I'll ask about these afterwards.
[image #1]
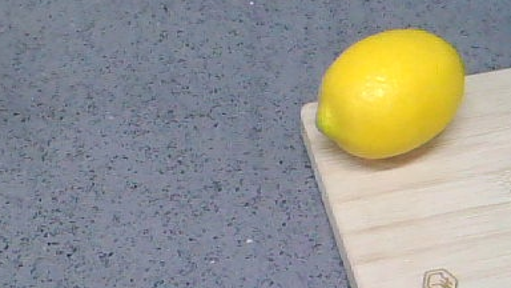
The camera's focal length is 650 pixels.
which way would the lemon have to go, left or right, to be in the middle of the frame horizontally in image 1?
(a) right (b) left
(b)
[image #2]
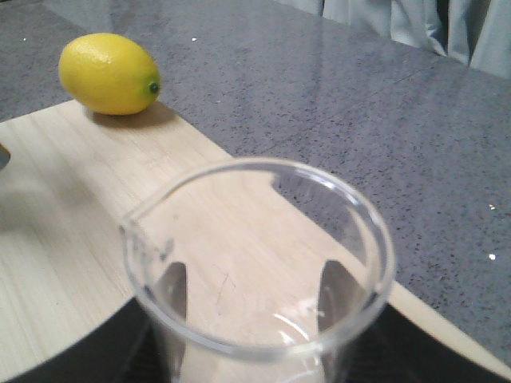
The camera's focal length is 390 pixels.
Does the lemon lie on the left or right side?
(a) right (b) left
(b)
